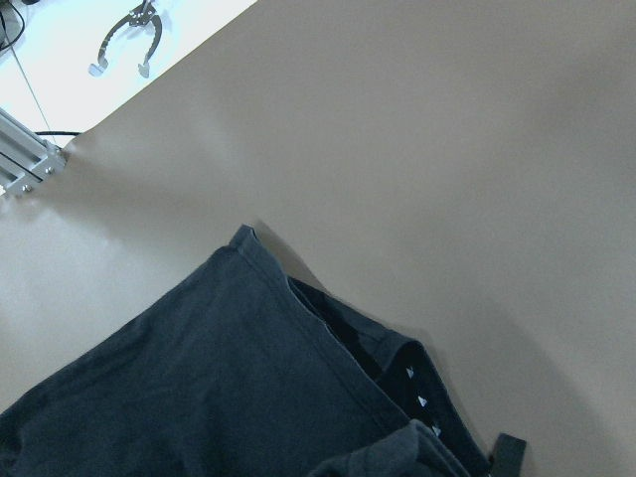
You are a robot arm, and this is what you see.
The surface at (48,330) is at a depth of 17.7 inches.
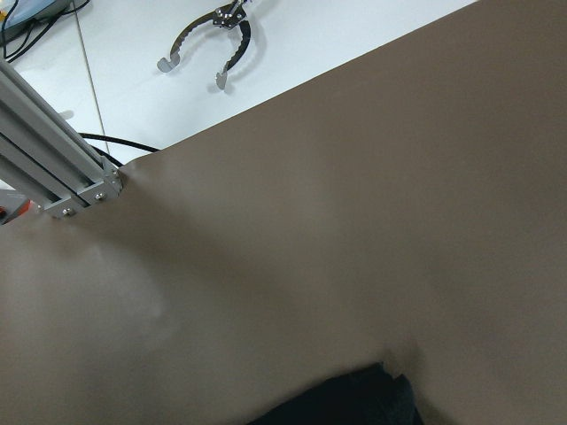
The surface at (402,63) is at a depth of 15.8 inches.
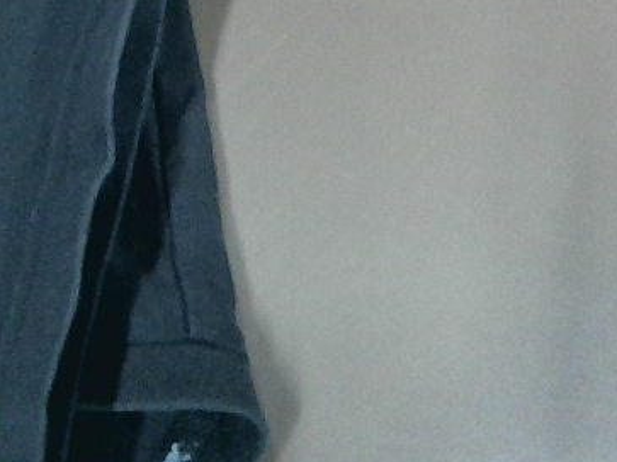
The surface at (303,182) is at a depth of 8.3 inches.
